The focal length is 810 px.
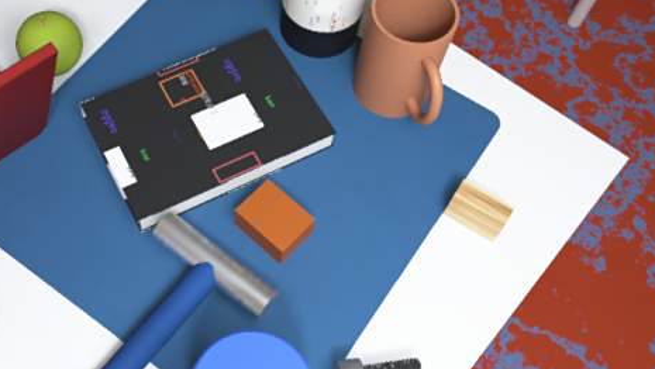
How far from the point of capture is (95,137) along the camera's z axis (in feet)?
2.292

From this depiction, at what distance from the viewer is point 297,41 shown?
75.3 cm

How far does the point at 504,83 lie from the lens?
0.779 m

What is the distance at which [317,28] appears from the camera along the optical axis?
0.728m

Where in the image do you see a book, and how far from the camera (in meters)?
(206, 127), 0.692 meters

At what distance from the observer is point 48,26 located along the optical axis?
68.2 cm

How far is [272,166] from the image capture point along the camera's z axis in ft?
2.287

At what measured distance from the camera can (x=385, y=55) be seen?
0.673m

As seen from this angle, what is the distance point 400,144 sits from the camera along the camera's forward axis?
2.406 feet
